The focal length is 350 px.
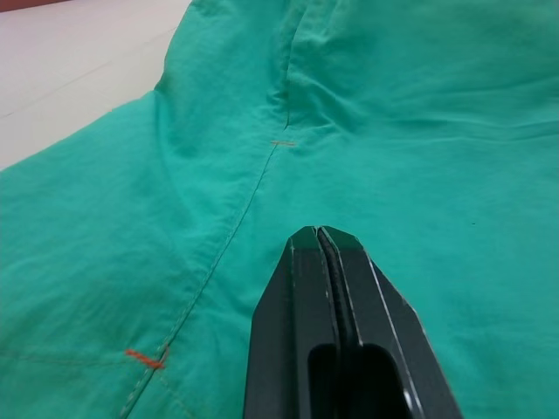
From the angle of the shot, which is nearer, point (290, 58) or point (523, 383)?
point (523, 383)

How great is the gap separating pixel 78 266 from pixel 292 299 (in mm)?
56

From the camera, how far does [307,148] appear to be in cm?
13.0

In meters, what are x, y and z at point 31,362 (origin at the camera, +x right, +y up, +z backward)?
(-0.054, -0.033, -0.074)

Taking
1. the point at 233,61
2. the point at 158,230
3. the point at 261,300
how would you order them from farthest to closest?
the point at 233,61, the point at 158,230, the point at 261,300

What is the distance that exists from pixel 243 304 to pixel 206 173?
0.052 metres

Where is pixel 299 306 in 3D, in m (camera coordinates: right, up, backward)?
(0.004, -0.018, -0.062)

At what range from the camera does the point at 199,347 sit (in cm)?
7.8

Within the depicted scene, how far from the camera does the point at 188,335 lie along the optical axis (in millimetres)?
80

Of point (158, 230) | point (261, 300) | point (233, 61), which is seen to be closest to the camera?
point (261, 300)

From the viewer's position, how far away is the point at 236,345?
79 millimetres

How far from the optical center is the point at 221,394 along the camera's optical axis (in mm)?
72

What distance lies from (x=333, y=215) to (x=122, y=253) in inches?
2.46

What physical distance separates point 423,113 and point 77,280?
12.9cm

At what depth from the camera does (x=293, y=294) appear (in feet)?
0.210

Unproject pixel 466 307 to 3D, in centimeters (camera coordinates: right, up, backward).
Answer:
(4.8, -2.5, -8.7)

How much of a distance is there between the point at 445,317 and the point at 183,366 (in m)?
0.064

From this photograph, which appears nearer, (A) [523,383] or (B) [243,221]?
(A) [523,383]

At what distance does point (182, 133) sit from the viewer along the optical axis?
0.130 meters

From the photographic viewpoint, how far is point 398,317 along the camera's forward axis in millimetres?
62

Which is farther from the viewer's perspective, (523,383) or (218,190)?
(218,190)

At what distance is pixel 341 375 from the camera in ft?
0.195

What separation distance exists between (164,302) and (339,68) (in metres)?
0.112
